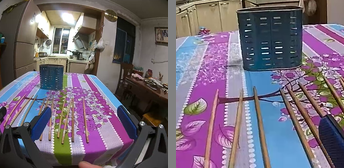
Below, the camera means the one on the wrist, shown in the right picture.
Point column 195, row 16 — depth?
Somewhere near 110.9 inches.

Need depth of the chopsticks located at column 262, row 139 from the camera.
10.7 inches or so.

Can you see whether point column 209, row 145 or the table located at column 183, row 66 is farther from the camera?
That's the table located at column 183, row 66.

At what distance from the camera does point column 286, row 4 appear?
About 71.0 inches.

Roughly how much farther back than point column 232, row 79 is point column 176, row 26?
Roughly 50.3 inches farther from the camera.

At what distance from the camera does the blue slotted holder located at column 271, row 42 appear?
It's 17.3 inches away.

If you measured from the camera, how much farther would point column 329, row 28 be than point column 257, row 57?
Around 13.8 inches deeper.

